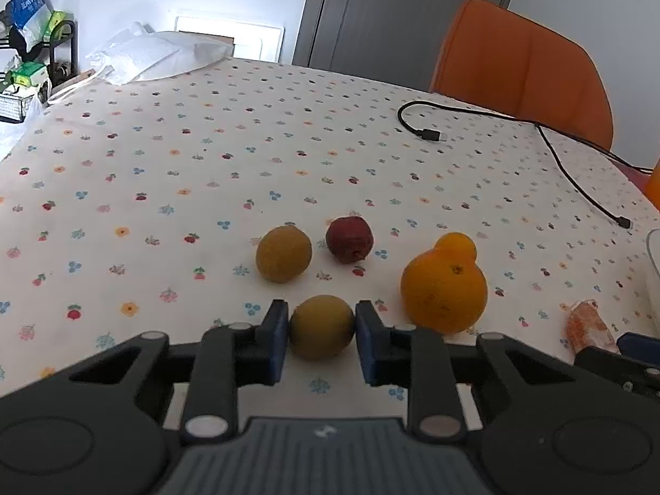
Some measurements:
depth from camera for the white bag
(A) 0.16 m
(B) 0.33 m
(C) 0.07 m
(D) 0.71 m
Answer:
(B) 0.33 m
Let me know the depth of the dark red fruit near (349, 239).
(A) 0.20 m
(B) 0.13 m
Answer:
(A) 0.20 m
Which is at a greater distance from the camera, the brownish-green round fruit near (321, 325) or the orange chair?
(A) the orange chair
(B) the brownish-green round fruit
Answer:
(A) the orange chair
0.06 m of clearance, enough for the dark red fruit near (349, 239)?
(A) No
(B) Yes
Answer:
(B) Yes
